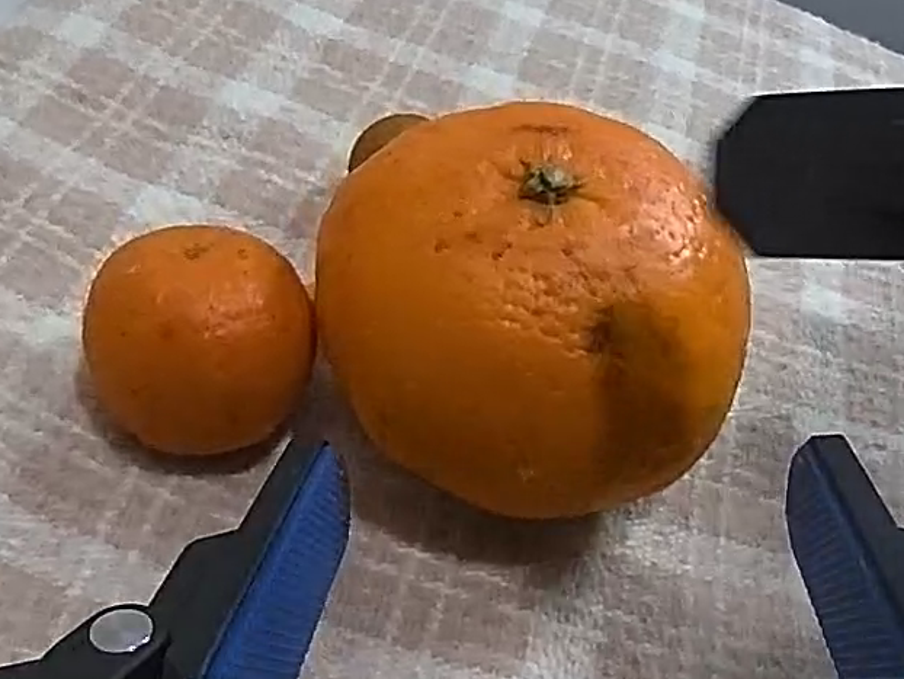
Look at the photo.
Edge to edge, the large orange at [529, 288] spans 7 cm.
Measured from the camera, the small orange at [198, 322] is 13 cm away.
